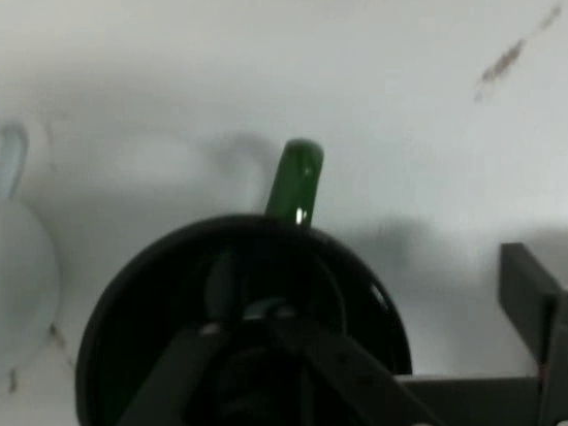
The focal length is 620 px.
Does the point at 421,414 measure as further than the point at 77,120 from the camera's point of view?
No

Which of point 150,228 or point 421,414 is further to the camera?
point 150,228

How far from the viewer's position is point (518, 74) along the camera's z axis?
0.798ft

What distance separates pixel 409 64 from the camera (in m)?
0.243

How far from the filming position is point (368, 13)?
0.793 ft

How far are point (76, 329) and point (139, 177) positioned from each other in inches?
2.51

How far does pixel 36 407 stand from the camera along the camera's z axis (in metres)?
0.248

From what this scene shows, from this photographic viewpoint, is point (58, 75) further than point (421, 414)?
Yes

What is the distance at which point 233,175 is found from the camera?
0.244 m

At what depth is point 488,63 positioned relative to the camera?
24.3cm

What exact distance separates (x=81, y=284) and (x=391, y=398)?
170 mm

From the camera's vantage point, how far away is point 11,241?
209mm

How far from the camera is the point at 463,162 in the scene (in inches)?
9.63

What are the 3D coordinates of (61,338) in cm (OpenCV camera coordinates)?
(-8.6, 4.9, 24.6)

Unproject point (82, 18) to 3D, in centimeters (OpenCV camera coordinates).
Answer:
(-7.6, -7.4, 24.0)

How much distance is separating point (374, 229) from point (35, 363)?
5.55 inches

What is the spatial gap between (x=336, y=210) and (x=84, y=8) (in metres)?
0.123

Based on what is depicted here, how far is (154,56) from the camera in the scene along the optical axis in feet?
0.790

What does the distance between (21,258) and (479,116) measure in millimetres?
175

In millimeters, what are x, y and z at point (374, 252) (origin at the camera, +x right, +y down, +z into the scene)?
(36, 16, 246)

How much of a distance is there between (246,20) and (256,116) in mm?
37
